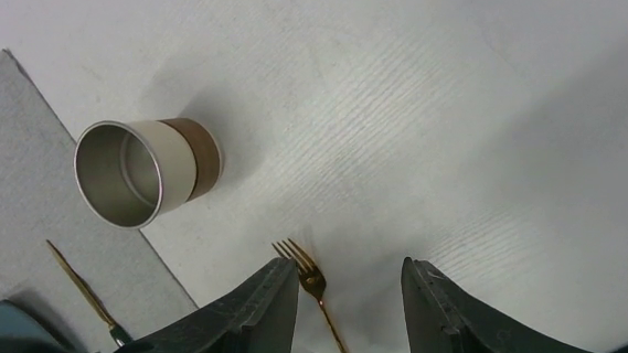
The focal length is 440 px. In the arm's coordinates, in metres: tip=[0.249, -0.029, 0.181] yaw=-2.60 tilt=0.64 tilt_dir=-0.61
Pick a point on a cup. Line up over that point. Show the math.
Cup: at (138, 169)
Spot straight below the gripper: (419, 159)
Gap right in the picture ≈ -0.226 m
Gap up in the picture ≈ -0.016 m
Picture right, in the arm's axes = (cos(yaw), sin(yaw)) = (cos(-2.60), sin(-2.60)) = (-0.857, -0.516)
Picture up, in the arm's axes = (-sin(yaw), cos(yaw)) = (0.516, -0.857)
Move = gap right × picture right + gap up × picture up = -0.226 × (-0.857, -0.516) + (-0.016) × (0.516, -0.857) = (0.185, 0.130) m
New position = tip + move = (0.249, -0.029) + (0.185, 0.130) = (0.434, 0.101) m
Length of the move = √(0.185² + 0.130²) = 0.226 m
Lined up before moving (within 0.02 m)? 0.226 ≥ 0.02, so no
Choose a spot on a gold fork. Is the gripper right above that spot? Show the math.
Gold fork: at (312, 281)
Spot straight below the gripper: (419, 159)
Gap right in the picture ≈ -0.085 m
Gap up in the picture ≈ -0.110 m
Picture right, in the arm's axes = (cos(yaw), sin(yaw)) = (cos(-2.60), sin(-2.60)) = (-0.857, -0.516)
Picture up, in the arm's axes = (-sin(yaw), cos(yaw)) = (0.516, -0.857)
Move = gap right × picture right + gap up × picture up = -0.085 × (-0.857, -0.516) + (-0.110) × (0.516, -0.857) = (0.016, 0.138) m
New position = tip + move = (0.249, -0.029) + (0.016, 0.138) = (0.265, 0.109) m
Length of the move = √(0.016² + 0.138²) = 0.139 m
Lined up (within 0.02 m)? 0.139 ≥ 0.02, so no
